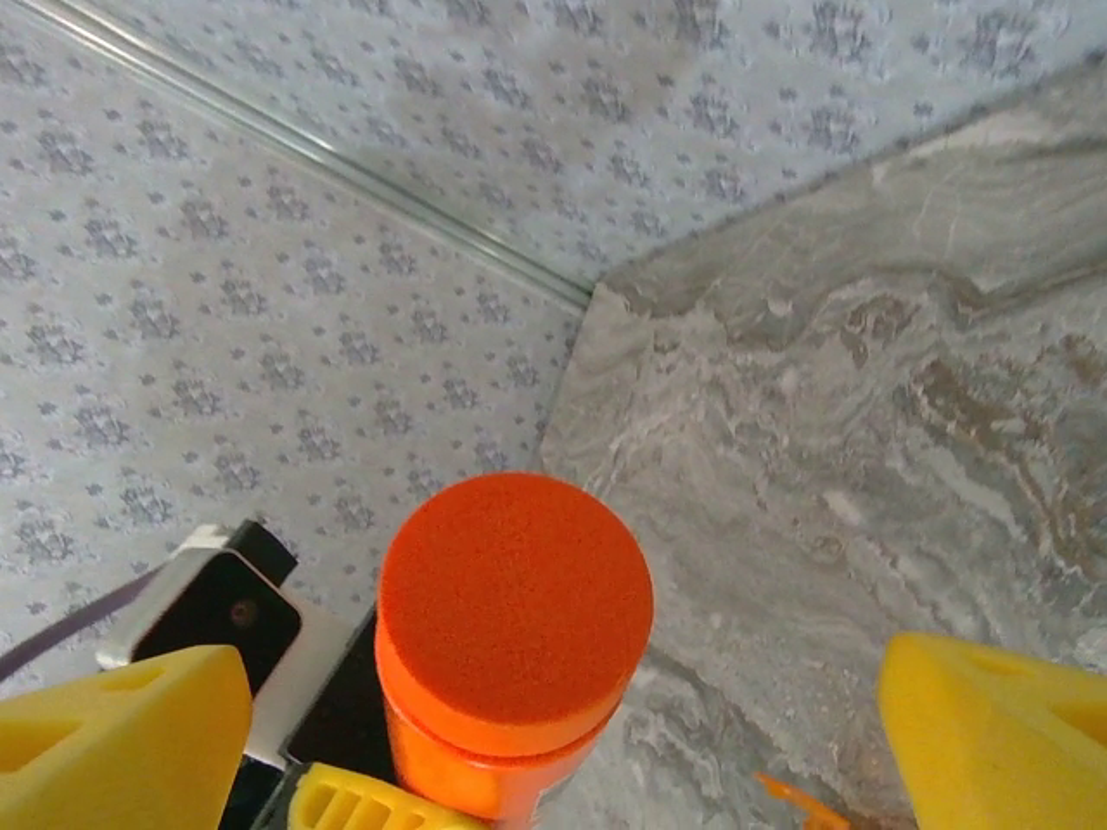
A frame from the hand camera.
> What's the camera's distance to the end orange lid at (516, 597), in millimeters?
Measured from the camera, the end orange lid at (516, 597) is 116 millimeters away.
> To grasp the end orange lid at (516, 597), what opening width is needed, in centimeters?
The end orange lid at (516, 597) is approximately 4.6 centimeters in width.
